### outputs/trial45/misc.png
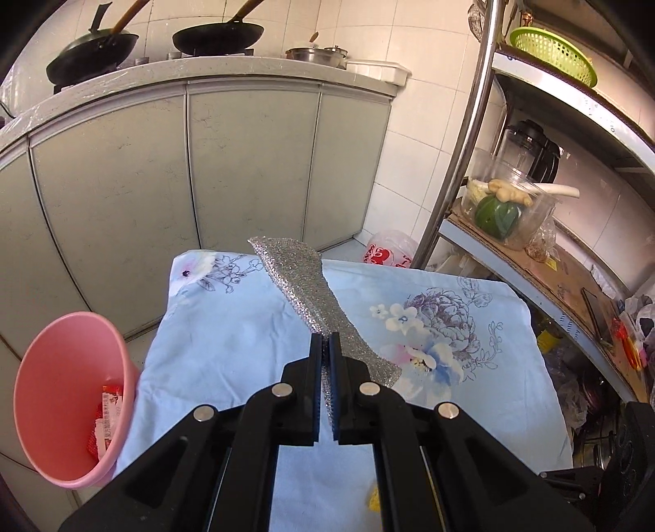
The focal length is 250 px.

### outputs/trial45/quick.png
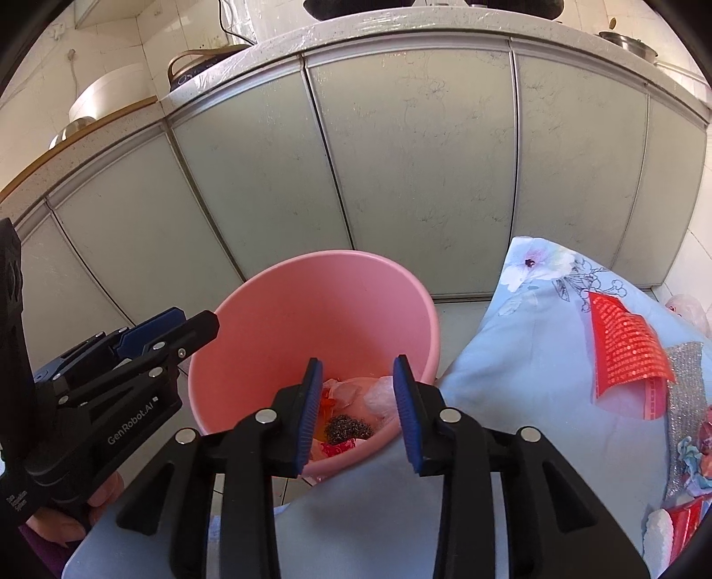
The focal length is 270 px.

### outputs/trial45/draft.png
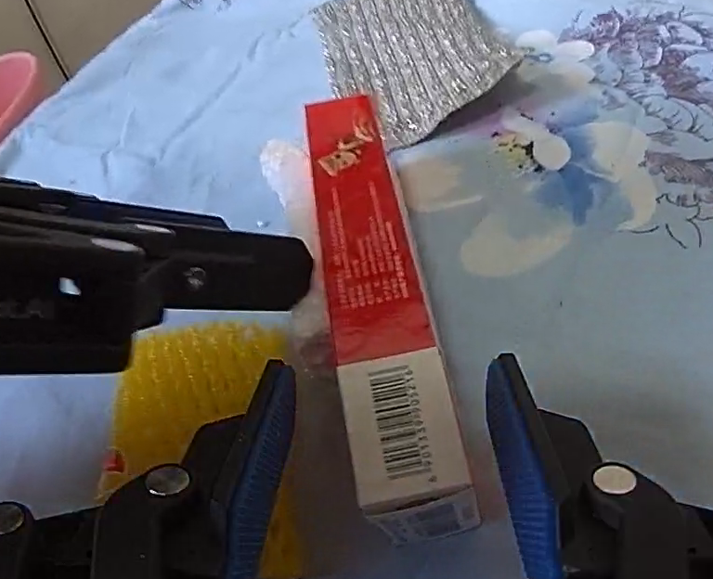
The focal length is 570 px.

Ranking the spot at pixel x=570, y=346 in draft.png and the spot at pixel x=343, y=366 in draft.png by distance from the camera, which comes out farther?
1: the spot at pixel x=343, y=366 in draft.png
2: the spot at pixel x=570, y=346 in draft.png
2
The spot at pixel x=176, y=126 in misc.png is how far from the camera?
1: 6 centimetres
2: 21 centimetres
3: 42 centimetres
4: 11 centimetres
3
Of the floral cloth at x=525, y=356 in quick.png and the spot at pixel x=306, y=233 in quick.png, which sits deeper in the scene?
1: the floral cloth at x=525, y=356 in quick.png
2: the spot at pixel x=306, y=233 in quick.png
2
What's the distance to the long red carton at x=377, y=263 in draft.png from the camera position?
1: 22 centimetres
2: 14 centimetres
2
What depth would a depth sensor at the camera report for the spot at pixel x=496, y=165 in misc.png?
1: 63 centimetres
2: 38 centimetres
2
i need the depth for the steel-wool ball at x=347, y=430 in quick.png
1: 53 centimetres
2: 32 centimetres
2
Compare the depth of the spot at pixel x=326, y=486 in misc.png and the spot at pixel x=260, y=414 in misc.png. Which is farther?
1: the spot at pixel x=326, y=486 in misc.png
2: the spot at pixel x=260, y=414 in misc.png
1
